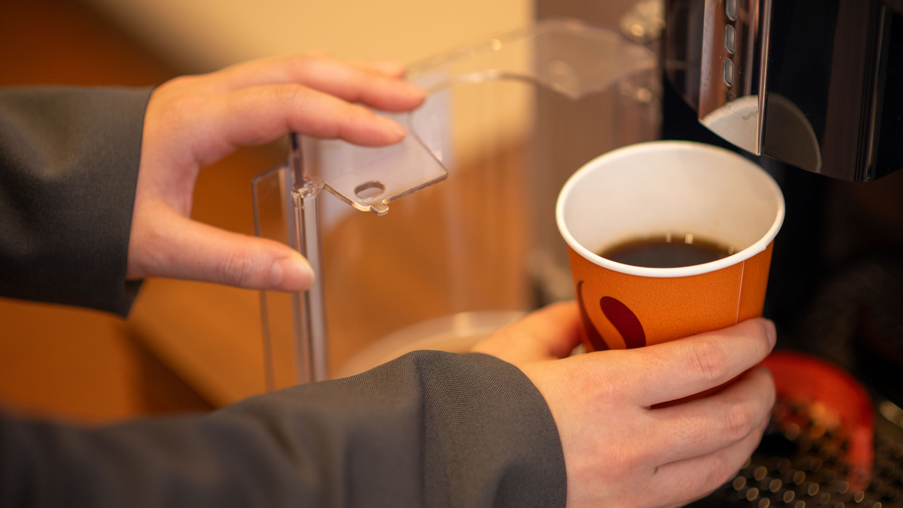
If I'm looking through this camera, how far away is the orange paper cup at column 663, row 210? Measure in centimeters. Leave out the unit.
43.5
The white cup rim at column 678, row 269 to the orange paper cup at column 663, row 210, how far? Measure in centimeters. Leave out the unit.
6.7
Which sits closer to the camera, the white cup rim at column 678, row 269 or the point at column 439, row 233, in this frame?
white cup rim at column 678, row 269
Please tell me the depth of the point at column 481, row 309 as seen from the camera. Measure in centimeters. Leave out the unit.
64.2
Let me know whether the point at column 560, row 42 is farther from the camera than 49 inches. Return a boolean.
False
